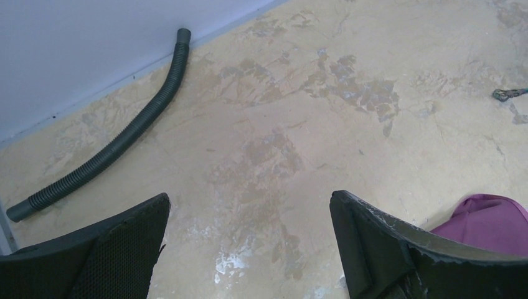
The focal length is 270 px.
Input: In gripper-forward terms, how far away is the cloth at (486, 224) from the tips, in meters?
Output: That'd be 0.087 m.
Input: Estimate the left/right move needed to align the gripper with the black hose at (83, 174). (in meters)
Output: Maybe 0.253 m left.
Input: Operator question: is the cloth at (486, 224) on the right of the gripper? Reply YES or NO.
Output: YES
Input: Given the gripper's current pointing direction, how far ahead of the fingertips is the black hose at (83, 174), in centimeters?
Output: Estimated 14.7 cm.
